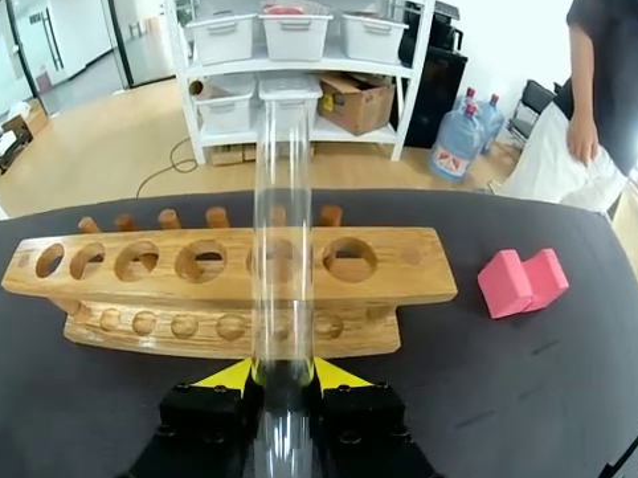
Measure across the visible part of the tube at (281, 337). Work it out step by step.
True size ≈ 2.0 cm
Edge pixels: (253, 337), (312, 337)
Size in pixels = 312 − 253 = 59 px
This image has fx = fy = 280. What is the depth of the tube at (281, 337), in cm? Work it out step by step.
Depth = focal length × true size ÷ size in pixels = 280 × 2.0 ÷ 59 = 9.5 cm
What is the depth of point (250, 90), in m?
1.24
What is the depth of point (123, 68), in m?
2.17
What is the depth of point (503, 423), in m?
0.13
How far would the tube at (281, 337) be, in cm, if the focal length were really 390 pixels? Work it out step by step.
Depth = focal length × true size ÷ size in pixels = 390 × 2.0 ÷ 59 = 13.2 cm
